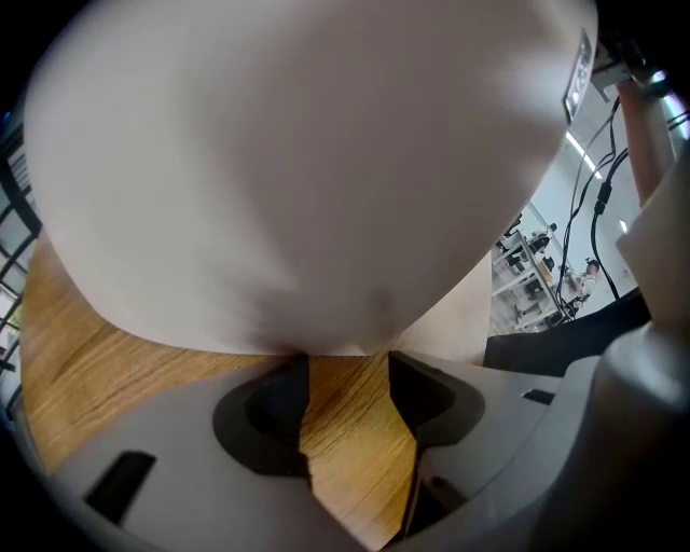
Query: How far is the spot at pixel (229,154) from me, looking through this camera in cm? No need to be exact.
Result: 8
Query: How much distance lies between the spot at pixel (267,130) and the spot at pixel (229,154), point to point in cm? No need to be exact.
Result: 3
Query: How far is the spot at pixel (350,140) from where the picture was taken in cm? No need to be exact.
Result: 8
Query: Say the depth of the spot at pixel (225,175). Answer in cm. No need to be exact.
Result: 8
Query: What's the z-distance of the spot at pixel (293,140) from the camera in cm? No need to be exact.
Result: 8
Query: What's the depth of the spot at pixel (219,157) in this frame in cm? No need to be exact.
Result: 8
Query: Depth estimate for the spot at pixel (267,130), please. Answer in cm. No need to be exact.
Result: 8
